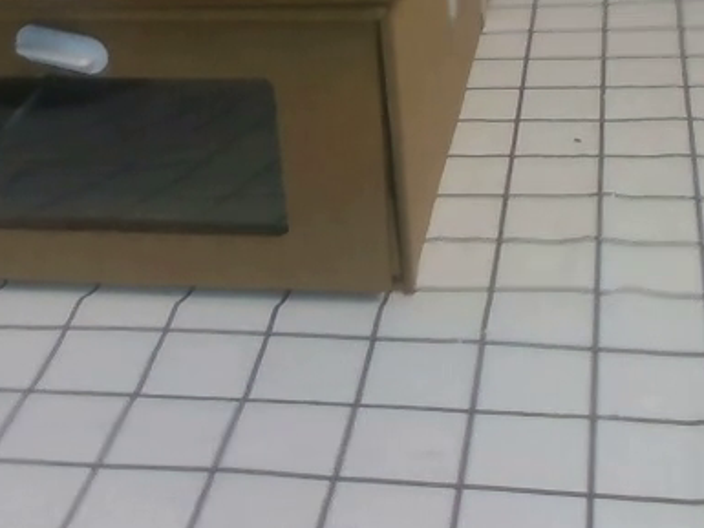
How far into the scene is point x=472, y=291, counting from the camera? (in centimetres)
Looks like 49.1 centimetres.
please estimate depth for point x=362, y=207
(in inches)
About 18.3 inches.
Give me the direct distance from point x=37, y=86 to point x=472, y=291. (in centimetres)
Close to 20.5 centimetres.
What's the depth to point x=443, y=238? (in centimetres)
The depth is 52.5 centimetres.
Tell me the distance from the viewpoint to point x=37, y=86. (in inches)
Roughly 18.2 inches from the viewpoint.
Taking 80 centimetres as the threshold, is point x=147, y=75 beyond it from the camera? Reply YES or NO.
NO.
